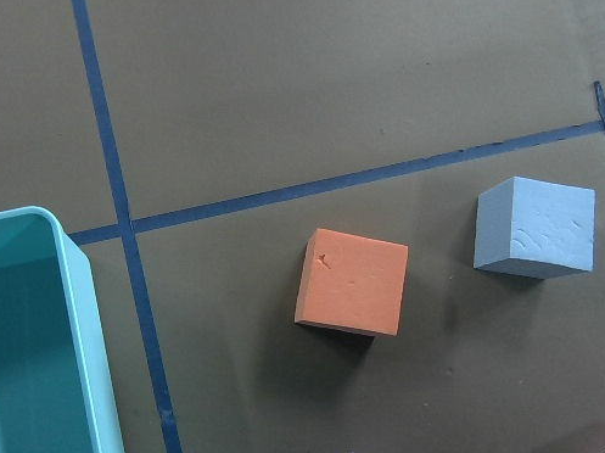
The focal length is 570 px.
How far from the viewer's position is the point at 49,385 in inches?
15.07

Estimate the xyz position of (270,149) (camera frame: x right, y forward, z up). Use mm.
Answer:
(-24, 434, 59)

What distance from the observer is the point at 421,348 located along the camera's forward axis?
421 mm

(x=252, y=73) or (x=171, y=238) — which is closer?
(x=171, y=238)

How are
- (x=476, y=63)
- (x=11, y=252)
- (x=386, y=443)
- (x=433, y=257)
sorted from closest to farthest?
(x=11, y=252) → (x=386, y=443) → (x=433, y=257) → (x=476, y=63)

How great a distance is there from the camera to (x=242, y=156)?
0.430 metres

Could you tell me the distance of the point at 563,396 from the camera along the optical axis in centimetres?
42.8

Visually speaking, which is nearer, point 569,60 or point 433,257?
point 433,257

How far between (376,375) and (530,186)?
17.4 cm

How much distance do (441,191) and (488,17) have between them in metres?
0.161

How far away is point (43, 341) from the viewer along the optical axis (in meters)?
0.387

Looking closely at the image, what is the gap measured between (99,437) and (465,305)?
27.2 cm

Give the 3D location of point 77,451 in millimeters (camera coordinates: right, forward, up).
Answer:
(-149, 377, -149)

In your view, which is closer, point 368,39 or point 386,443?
point 386,443

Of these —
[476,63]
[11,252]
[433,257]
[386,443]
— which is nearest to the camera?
[11,252]

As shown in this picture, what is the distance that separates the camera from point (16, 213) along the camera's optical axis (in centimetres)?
30.6

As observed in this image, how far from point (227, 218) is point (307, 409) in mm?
150

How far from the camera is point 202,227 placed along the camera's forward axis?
41.7 centimetres

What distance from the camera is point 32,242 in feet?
1.167

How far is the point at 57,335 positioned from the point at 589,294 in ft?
1.314

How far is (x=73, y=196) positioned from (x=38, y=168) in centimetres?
3.2

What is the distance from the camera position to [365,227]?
1.419ft

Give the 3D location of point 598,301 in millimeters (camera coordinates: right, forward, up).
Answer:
(236, 446, -60)
